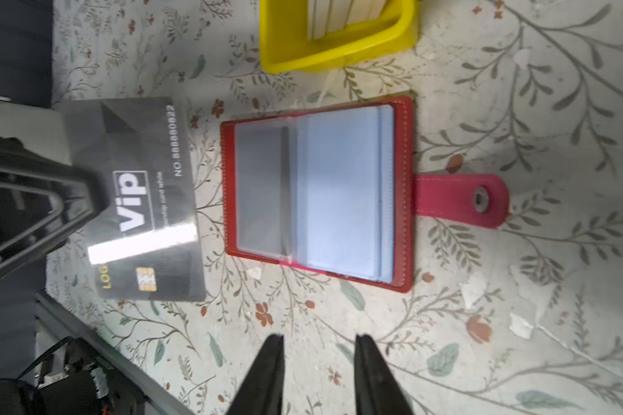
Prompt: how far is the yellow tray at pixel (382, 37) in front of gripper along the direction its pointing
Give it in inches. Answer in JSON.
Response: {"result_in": 3.7}

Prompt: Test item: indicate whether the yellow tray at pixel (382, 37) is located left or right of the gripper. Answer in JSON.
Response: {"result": "right"}

